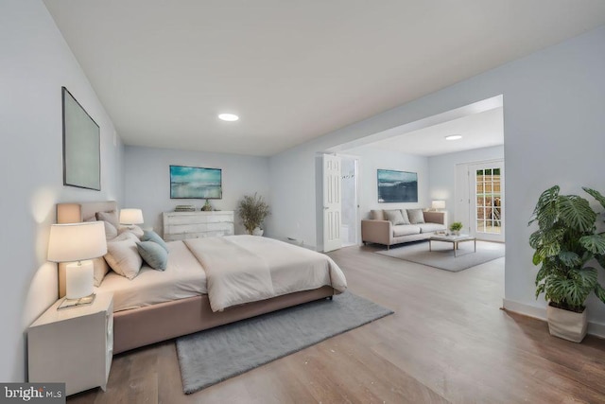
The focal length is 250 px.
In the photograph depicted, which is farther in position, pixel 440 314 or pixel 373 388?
pixel 440 314

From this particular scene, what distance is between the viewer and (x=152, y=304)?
6.38ft

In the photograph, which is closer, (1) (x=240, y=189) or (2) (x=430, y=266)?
(2) (x=430, y=266)

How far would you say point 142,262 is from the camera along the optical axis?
2.31 metres

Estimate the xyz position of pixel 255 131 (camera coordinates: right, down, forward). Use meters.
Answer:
(-0.85, -1.29, 4.51)

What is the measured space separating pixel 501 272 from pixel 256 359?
3941mm

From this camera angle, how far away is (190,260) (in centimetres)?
260

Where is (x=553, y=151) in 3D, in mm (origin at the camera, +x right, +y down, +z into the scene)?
(2239, -447, 2217)

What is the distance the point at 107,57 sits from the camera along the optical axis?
2.17m

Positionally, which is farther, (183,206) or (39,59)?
(183,206)

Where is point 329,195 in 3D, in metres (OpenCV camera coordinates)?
(0.58, -0.14, 5.38)

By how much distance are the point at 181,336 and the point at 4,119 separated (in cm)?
182

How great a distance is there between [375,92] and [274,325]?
2.78 m

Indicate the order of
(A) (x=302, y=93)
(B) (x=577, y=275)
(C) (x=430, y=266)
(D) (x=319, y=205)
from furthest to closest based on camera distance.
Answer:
(D) (x=319, y=205) > (C) (x=430, y=266) > (A) (x=302, y=93) > (B) (x=577, y=275)

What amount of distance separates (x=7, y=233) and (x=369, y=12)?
7.91ft

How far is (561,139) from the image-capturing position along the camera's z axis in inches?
85.4

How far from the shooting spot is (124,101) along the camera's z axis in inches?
122

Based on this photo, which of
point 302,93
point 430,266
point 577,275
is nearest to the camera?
point 577,275

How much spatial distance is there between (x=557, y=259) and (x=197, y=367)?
2.89 m

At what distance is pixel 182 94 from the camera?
2.95 meters

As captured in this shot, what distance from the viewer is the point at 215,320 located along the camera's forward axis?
7.14 ft

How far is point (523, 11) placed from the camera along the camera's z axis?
175cm

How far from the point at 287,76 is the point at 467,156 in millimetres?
6459
